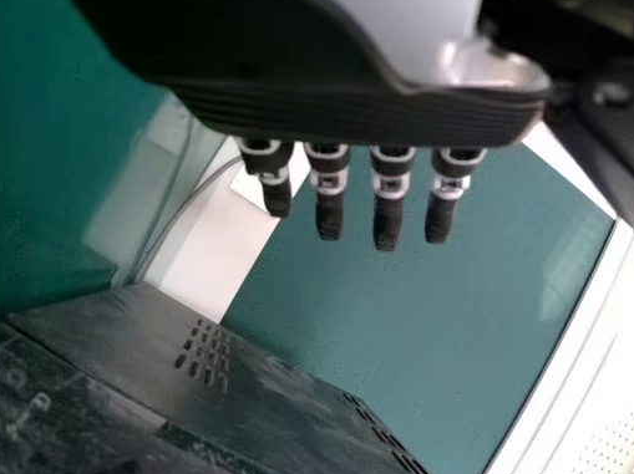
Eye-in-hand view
Query: How much further from the lens than pixel (74,148) is pixel (249,241)? Use a full sentence.
Result: Subtracting the depth of pixel (74,148) from that of pixel (249,241) gives 31.9 cm.
Query: If you measured straight from pixel (91,376) to pixel (249,241) with a ruler, what would you get? Use a full sentence.
Result: A straight line from pixel (91,376) to pixel (249,241) would be 33.3 cm long.
Query: How far from the camera would you say pixel (563,386) is? Use a full sentence.
Result: Seen from the camera, pixel (563,386) lies at a depth of 56.0 cm.
